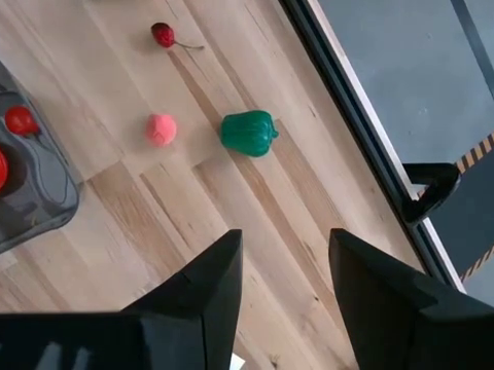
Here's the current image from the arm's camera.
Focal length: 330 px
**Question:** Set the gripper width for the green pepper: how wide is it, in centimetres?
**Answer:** about 6.0 centimetres

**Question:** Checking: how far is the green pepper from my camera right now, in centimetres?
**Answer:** about 32.9 centimetres

